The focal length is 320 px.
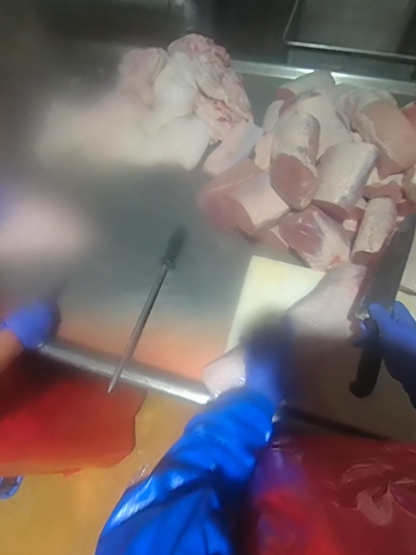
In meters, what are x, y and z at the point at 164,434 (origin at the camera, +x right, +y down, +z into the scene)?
(-0.180, 0.647, 1.338)

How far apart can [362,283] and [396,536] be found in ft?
1.699

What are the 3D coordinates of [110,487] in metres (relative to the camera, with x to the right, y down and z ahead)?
(-0.375, 0.806, 1.249)

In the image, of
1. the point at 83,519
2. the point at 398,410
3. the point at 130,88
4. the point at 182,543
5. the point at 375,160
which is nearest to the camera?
the point at 182,543

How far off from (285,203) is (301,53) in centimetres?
120.8

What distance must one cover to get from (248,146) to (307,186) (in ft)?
0.945

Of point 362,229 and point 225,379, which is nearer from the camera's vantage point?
point 225,379

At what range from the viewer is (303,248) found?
711 millimetres

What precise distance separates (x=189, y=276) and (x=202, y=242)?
4.40 inches

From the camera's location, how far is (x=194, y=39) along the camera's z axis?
3.565 feet

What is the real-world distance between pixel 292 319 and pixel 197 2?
2.379 meters

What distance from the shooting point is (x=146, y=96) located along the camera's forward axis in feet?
3.140

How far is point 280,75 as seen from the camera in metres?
1.121

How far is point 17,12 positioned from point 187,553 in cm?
200.9

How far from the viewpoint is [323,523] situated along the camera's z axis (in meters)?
0.229

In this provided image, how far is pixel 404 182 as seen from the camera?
68.8 centimetres

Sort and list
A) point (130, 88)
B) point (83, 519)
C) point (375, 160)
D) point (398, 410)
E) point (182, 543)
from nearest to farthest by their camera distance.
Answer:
point (182, 543)
point (398, 410)
point (375, 160)
point (130, 88)
point (83, 519)

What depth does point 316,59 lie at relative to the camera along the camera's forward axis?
4.801ft

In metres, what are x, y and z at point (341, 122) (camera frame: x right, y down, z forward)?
(0.308, -0.358, 0.748)

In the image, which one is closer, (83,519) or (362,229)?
(362,229)

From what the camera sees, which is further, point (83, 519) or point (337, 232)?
point (83, 519)

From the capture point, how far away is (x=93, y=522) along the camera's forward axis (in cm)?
122.5

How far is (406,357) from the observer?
1.576 ft
